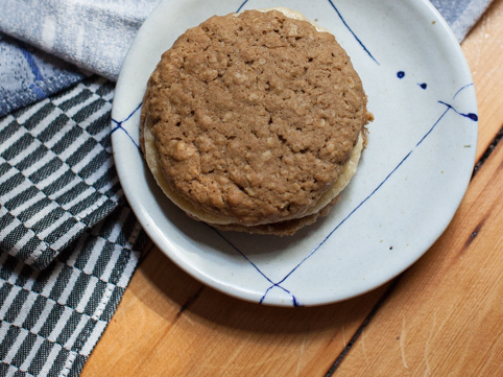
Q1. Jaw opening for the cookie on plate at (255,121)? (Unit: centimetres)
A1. 8.5 centimetres

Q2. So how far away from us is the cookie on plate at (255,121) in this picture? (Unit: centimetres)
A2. 36.3 centimetres

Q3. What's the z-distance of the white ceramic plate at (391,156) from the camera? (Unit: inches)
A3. 15.3 inches

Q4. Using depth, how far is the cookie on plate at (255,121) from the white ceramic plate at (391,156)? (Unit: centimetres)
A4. 6.1 centimetres

